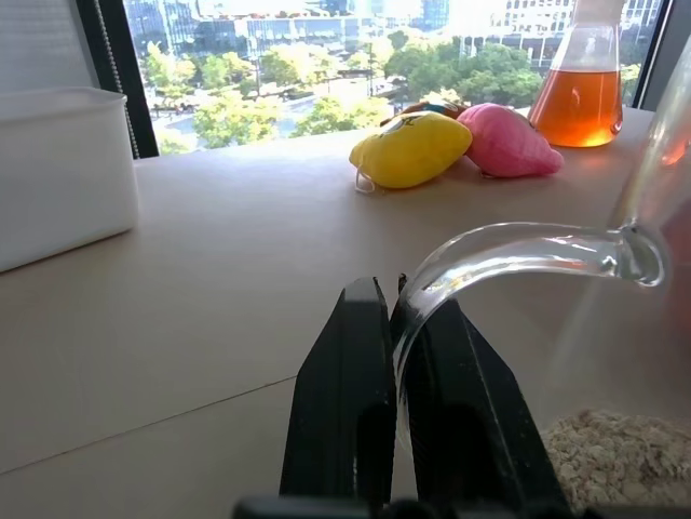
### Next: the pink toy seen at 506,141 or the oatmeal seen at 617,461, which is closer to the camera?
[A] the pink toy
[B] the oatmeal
B

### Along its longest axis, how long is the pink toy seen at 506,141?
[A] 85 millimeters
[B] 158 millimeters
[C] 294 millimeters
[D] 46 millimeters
A

